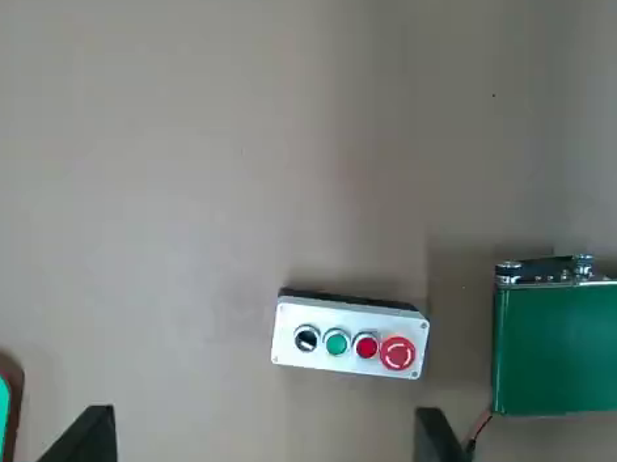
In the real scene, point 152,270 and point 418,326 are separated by 31.9 centimeters, point to point.
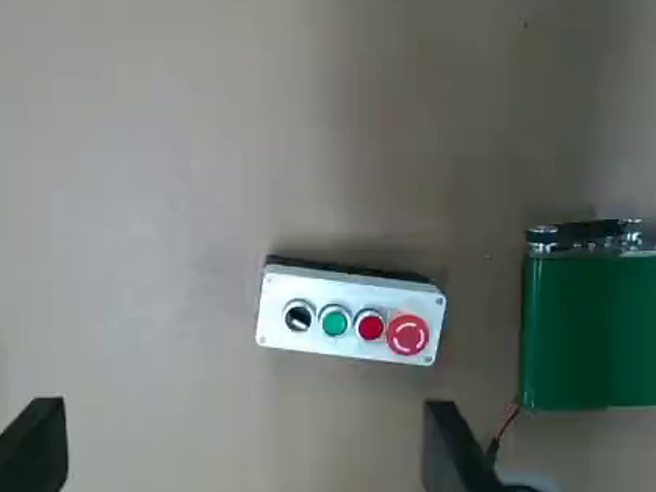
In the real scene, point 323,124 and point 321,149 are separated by 2.5 centimeters, point to point.
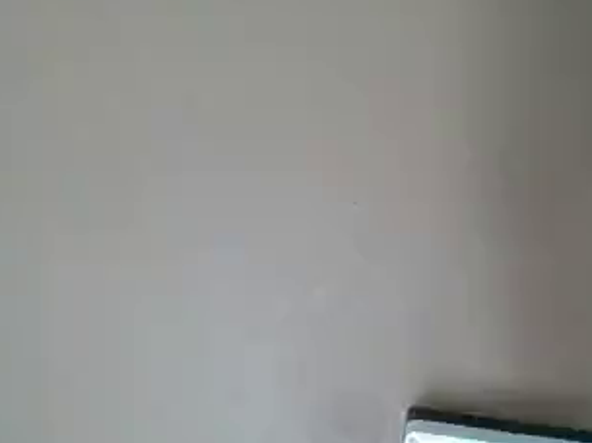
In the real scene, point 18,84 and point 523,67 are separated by 38.7 centimeters, point to point.
